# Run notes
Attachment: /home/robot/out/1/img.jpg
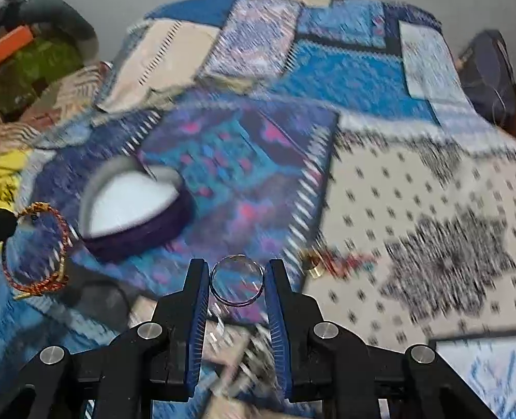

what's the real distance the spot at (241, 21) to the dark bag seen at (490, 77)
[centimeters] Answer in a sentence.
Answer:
Taking depth into account, the spot at (241, 21) and the dark bag seen at (490, 77) are 112 cm apart.
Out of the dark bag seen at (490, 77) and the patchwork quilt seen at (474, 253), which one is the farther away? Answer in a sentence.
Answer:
Of the two, the dark bag seen at (490, 77) and the patchwork quilt seen at (474, 253), the farther is the dark bag.
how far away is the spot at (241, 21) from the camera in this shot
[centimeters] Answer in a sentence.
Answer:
The spot at (241, 21) sits 65 cm from the camera.
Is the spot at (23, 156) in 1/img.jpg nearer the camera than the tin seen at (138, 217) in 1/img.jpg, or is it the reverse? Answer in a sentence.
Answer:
Looking at the spot at (23, 156) in 1/img.jpg and the tin seen at (138, 217) in 1/img.jpg, what sits nearer the lens is the tin seen at (138, 217) in 1/img.jpg.
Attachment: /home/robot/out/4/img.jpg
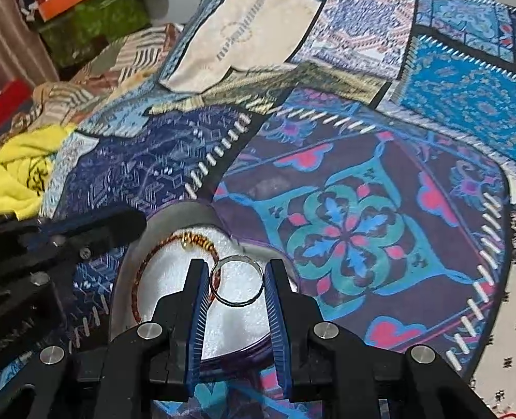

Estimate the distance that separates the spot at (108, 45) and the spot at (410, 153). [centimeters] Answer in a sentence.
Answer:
The real-world distance between the spot at (108, 45) and the spot at (410, 153) is approximately 116 cm.
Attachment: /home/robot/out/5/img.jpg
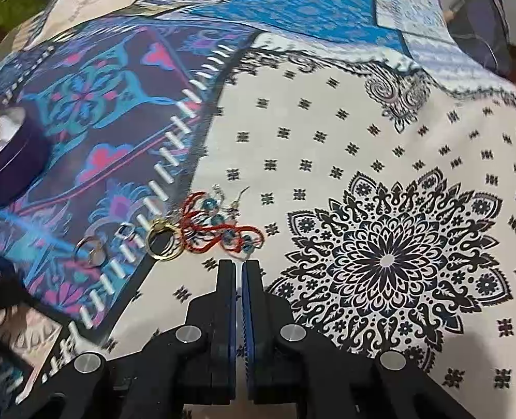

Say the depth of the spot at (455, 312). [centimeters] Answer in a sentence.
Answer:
The image puts the spot at (455, 312) at a depth of 9 cm.
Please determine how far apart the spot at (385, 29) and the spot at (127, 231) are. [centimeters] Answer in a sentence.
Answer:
The vector from the spot at (385, 29) to the spot at (127, 231) has a length of 39 cm.
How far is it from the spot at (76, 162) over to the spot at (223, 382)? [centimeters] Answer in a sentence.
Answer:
The spot at (76, 162) and the spot at (223, 382) sit about 17 cm from each other.
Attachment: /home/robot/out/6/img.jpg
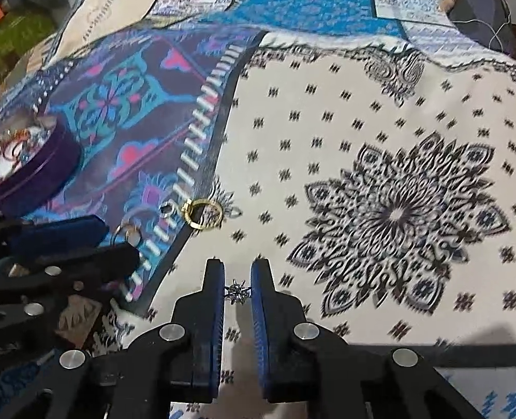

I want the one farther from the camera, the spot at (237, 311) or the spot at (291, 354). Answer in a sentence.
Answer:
Of the spot at (237, 311) and the spot at (291, 354), the one with the larger depth is the spot at (237, 311).
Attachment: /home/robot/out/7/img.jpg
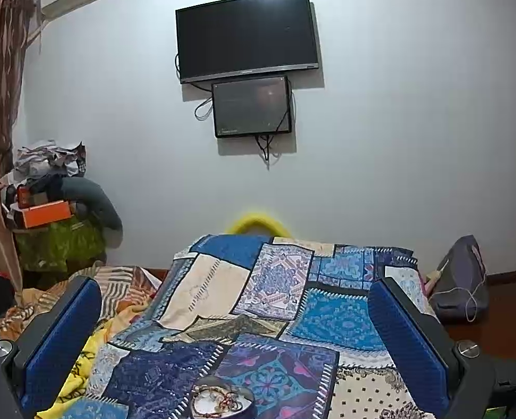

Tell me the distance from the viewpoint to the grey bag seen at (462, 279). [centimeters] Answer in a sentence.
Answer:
Seen from the camera, the grey bag seen at (462, 279) lies at a depth of 137 cm.
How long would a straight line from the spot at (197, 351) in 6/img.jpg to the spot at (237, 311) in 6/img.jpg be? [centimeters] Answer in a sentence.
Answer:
distance from the spot at (197, 351) in 6/img.jpg to the spot at (237, 311) in 6/img.jpg is roughly 7 cm
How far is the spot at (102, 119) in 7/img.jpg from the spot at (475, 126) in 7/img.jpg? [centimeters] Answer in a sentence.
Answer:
From the spot at (102, 119) in 7/img.jpg to the spot at (475, 126) in 7/img.jpg it is 222 cm.
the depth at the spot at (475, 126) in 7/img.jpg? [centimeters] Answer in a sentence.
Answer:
The spot at (475, 126) in 7/img.jpg sits 142 cm from the camera.
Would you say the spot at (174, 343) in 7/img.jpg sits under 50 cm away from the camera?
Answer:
No
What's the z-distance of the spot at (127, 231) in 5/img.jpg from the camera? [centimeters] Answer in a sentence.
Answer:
The depth of the spot at (127, 231) in 5/img.jpg is 16 cm.
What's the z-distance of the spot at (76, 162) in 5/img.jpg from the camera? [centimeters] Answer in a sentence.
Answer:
From where the picture was taken, the spot at (76, 162) in 5/img.jpg is about 18 cm away.
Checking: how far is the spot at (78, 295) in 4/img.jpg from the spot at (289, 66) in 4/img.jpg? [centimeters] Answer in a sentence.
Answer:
A string stretched from the spot at (78, 295) in 4/img.jpg to the spot at (289, 66) in 4/img.jpg would measure 39 cm.
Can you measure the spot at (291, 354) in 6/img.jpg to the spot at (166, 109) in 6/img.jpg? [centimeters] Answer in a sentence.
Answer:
The Euclidean distance from the spot at (291, 354) in 6/img.jpg to the spot at (166, 109) in 6/img.jpg measures 18 cm.
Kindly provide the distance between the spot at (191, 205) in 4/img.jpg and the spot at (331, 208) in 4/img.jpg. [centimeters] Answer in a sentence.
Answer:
The spot at (191, 205) in 4/img.jpg and the spot at (331, 208) in 4/img.jpg are 8 cm apart.
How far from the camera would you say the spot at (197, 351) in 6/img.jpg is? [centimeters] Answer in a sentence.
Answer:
Looking through the camera, the spot at (197, 351) in 6/img.jpg is about 7 cm away.
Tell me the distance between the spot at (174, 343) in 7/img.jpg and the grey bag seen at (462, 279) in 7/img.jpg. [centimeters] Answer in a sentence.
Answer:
The actual distance between the spot at (174, 343) in 7/img.jpg and the grey bag seen at (462, 279) in 7/img.jpg is close to 144 cm.
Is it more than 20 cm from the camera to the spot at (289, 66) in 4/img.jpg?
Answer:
Yes
